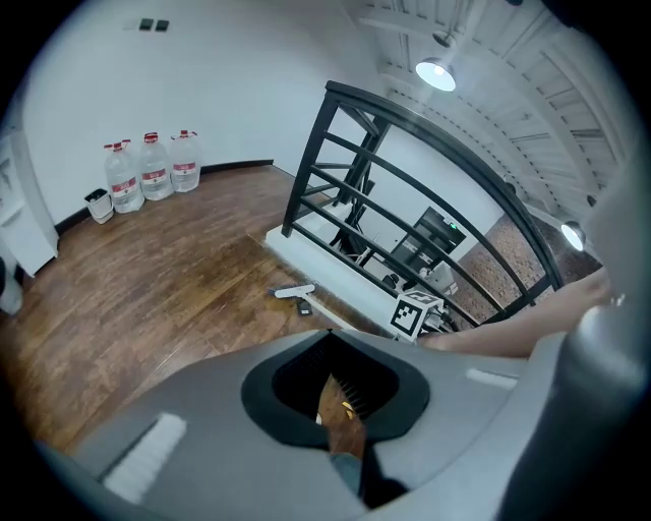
Where along the depth axis is point 413,241, counting from the camera in cm? Leave out the unit. Answer: 595
Please determine how far apart point 249,226 and point 205,212 are. Measure in cm. Leave out the unit. Answer: 39
How far does point 292,178 lie from the point of view of this shot in cm? Leave out the unit. Answer: 211
How much distance separates the camera from point 205,212 in cm? Leave out the unit. Answer: 99
I need to know: is point 394,148 over 200 cm from the camera? (yes/no) Answer: yes
How far away does point 202,209 sit from the point where this was shot in cm? Leave out the unit. Answer: 100
Give me the direct distance from point 211,160 to point 292,178. Measure in cm. Leave out the unit. Answer: 113
Point 249,226 is how far from the camera in cm? Leave out the unit. Answer: 108
